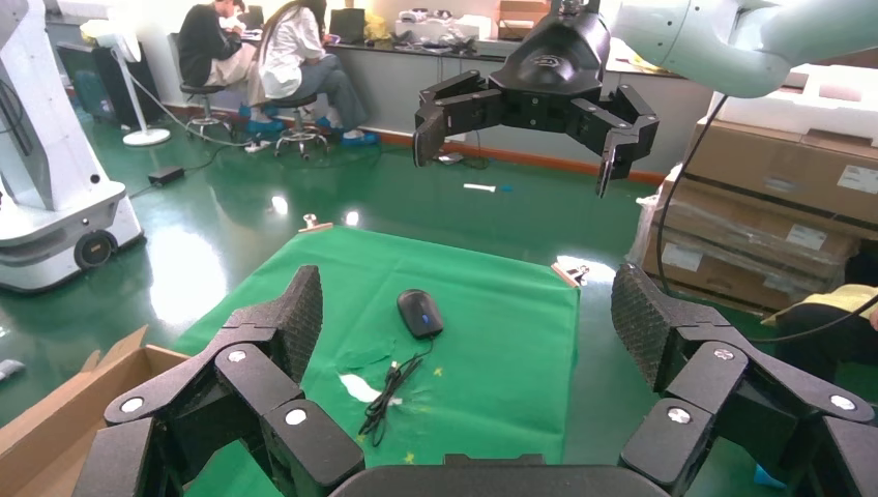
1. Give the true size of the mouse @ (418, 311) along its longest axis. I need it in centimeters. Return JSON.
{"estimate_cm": 8.7}
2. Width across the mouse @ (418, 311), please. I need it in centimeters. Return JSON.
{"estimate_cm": 5.8}
